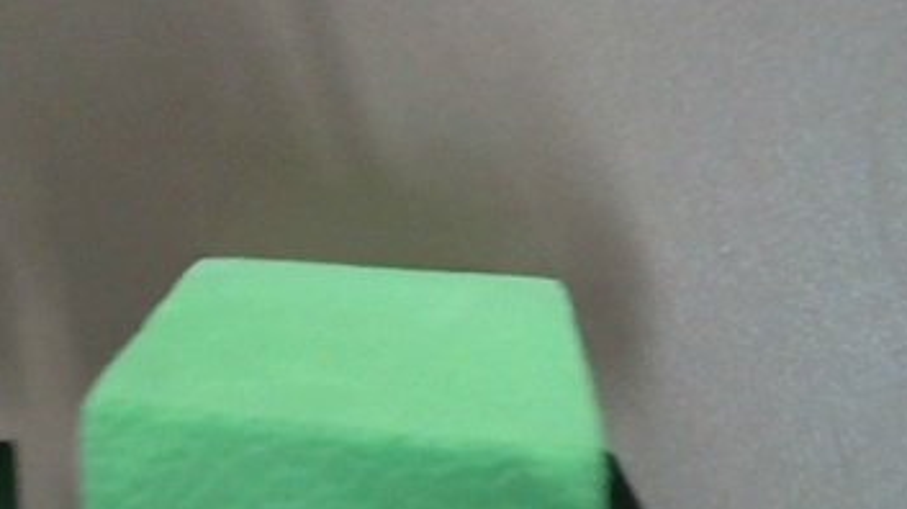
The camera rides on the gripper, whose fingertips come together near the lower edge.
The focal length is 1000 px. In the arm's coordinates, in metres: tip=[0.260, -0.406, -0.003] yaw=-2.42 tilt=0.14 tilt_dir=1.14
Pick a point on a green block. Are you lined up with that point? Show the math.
Green block: pixel (335, 505)
Going straight down, the gripper lands at: (292, 506)
Error right in the image: about 0.015 m
Error up in the image: about 0.028 m
Image right, in the arm's axes = (cos(yaw), sin(yaw)) = (cos(-2.42), sin(-2.42)) = (-0.751, -0.661)
Image up, in the arm's axes = (-sin(yaw), cos(yaw)) = (0.661, -0.751)
Move = error right * image right + error up * image up = 0.015 * (-0.751, -0.661) + 0.028 * (0.661, -0.751) = (0.007, -0.031) m
Target = tip + move = (0.260, -0.406) + (0.007, -0.031) = (0.267, -0.437) m
Length of the move = sqrt(0.007^2 + (-0.031)^2) = 0.032 m
Lined up (within 0.02 m)? 0.032 >= 0.02, so no
